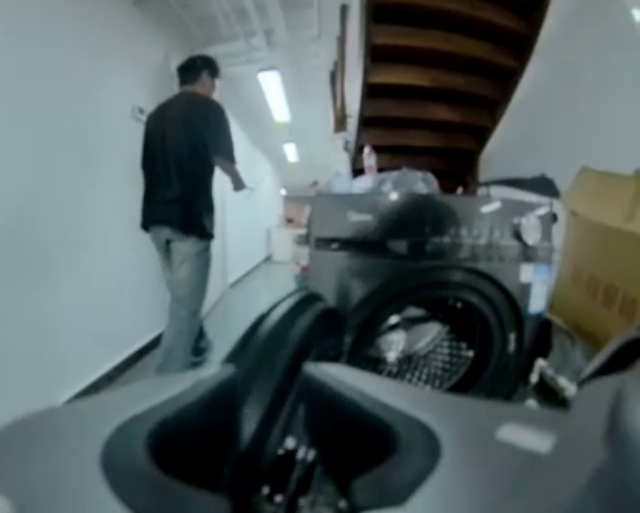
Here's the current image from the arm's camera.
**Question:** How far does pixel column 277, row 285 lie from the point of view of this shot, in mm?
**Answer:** 2869 mm

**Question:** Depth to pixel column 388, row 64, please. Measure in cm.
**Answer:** 136 cm

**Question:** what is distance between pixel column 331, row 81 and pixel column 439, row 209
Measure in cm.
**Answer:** 228 cm

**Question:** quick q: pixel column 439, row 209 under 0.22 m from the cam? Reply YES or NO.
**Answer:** NO

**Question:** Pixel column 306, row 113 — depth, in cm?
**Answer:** 316 cm

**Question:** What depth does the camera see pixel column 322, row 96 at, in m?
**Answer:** 2.71 m

